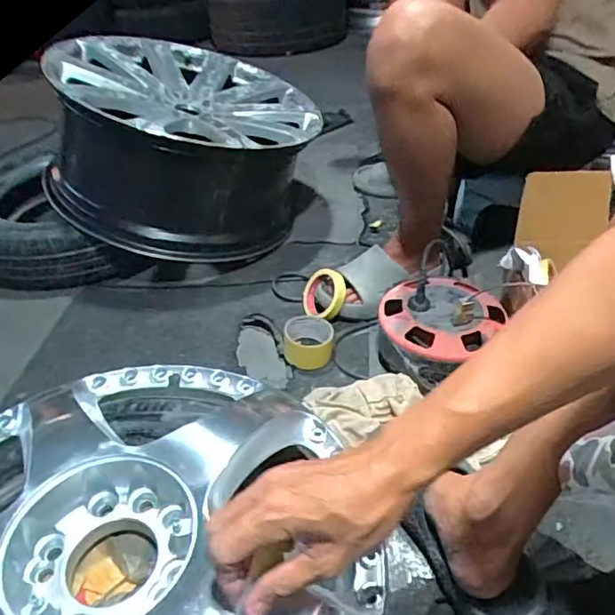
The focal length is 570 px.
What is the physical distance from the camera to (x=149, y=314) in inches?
43.79

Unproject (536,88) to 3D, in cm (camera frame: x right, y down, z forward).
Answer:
(32.9, -31.5, 81.5)

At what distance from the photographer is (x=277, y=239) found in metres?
1.309

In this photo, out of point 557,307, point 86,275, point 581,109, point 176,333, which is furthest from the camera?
point 86,275

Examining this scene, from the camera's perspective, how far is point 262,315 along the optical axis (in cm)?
109.3

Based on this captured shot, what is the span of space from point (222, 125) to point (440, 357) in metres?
0.626

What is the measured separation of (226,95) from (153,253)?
16.88 inches

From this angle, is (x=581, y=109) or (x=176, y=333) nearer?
(x=581, y=109)

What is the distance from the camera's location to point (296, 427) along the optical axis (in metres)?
0.552

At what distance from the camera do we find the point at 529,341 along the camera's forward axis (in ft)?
1.161

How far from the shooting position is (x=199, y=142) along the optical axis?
3.318 feet

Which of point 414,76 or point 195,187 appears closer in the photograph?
point 414,76

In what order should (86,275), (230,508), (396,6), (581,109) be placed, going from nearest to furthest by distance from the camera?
(230,508), (396,6), (581,109), (86,275)

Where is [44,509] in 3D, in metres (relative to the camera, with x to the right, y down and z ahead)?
(-0.224, 0.172, 0.483)

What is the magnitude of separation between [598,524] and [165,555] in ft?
1.672

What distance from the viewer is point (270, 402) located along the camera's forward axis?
636 millimetres

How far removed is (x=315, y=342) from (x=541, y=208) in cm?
43.7

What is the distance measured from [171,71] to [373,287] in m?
0.749

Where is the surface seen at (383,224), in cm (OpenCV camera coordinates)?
(17.7, -19.3, 131.8)

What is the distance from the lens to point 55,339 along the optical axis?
1.066 metres

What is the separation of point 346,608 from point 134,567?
18.9 cm

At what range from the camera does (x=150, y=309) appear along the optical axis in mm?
1124
